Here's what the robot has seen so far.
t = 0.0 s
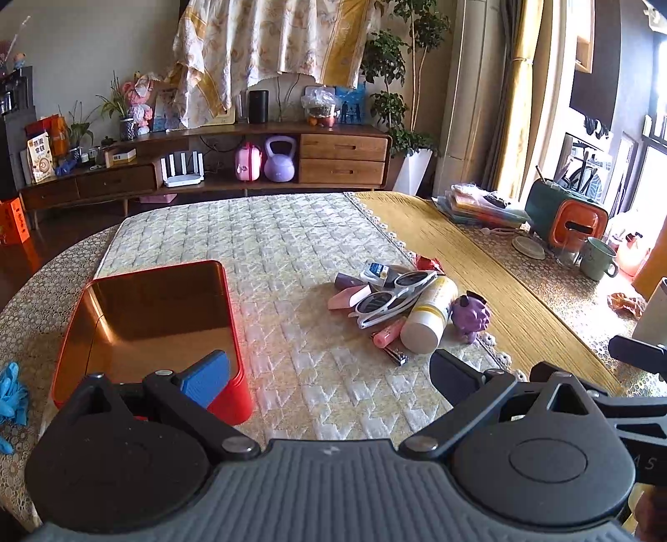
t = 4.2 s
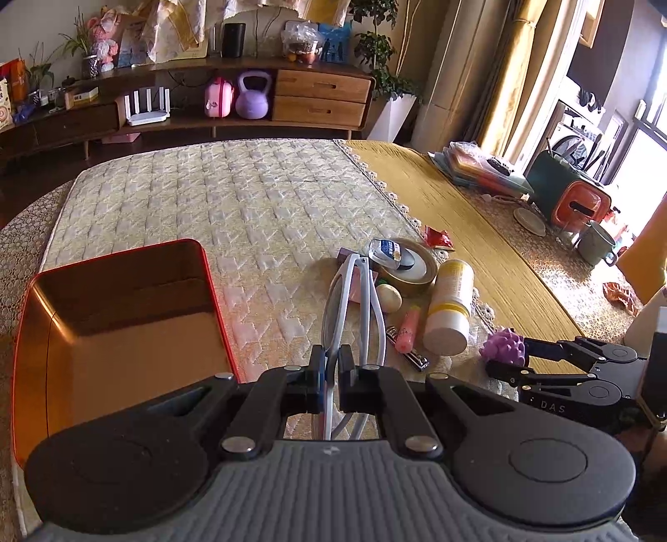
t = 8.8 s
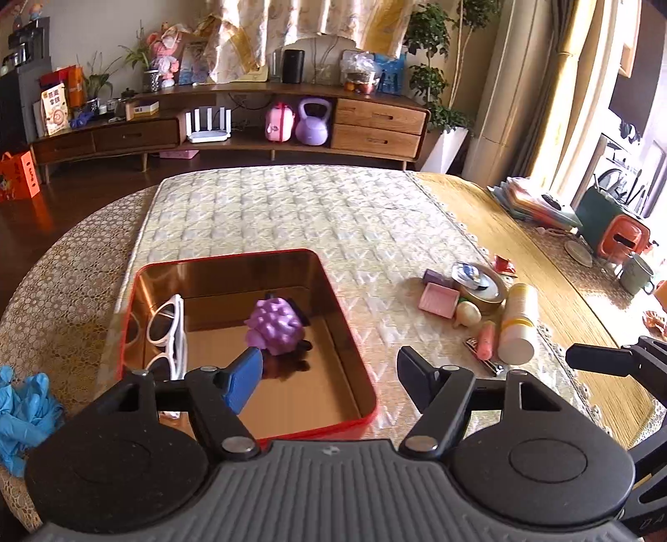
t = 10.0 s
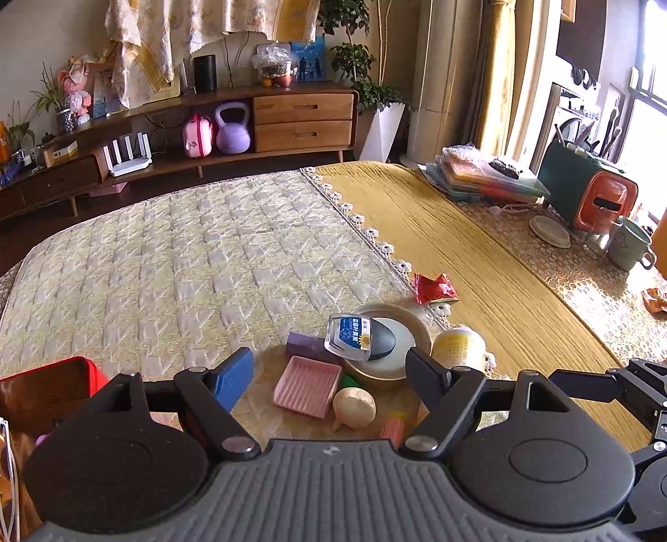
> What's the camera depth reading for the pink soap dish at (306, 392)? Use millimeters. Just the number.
223
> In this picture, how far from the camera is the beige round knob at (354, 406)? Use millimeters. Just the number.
199
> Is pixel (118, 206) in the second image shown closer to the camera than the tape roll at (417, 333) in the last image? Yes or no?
no
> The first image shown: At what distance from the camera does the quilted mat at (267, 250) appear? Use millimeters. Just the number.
497
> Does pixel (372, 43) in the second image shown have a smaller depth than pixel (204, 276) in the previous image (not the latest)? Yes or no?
no
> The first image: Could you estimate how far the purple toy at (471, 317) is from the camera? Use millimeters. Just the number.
338
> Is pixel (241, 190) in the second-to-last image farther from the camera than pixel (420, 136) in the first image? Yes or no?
no
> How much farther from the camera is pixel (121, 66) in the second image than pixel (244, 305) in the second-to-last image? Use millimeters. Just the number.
838
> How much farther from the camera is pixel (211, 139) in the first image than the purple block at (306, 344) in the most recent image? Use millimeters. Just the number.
1530
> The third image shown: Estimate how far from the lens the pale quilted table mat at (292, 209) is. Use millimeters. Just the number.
483
